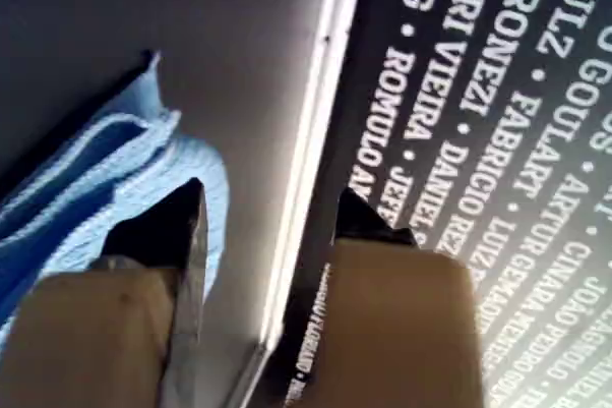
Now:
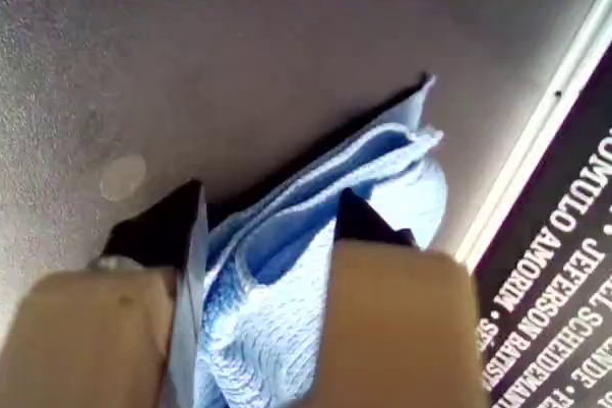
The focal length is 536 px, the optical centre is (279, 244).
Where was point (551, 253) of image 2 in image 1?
[368, 189]
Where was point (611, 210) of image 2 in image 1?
[405, 136]
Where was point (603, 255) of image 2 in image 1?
[410, 179]
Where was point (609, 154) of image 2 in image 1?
[390, 85]
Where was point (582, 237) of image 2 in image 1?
[389, 167]
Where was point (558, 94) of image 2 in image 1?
[327, 39]
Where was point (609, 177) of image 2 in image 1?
[396, 107]
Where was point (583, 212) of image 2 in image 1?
[383, 144]
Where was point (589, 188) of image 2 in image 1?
[382, 121]
